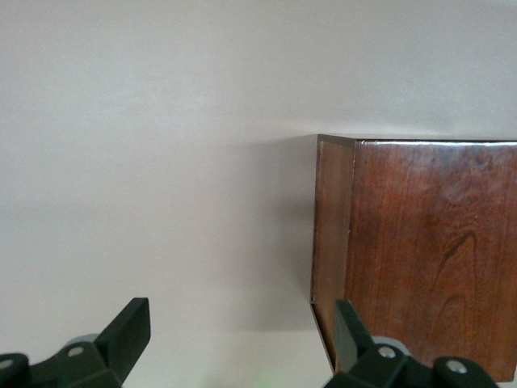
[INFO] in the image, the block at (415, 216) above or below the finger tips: above
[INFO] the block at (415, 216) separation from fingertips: 31 cm
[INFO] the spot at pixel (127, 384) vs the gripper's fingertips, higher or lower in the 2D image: lower
